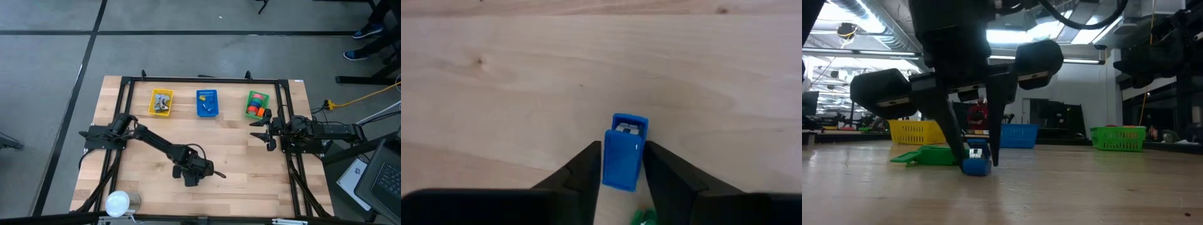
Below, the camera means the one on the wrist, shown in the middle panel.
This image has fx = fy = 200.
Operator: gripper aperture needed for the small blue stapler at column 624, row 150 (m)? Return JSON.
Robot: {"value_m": 0.018}
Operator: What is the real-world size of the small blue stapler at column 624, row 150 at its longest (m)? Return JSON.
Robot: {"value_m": 0.037}
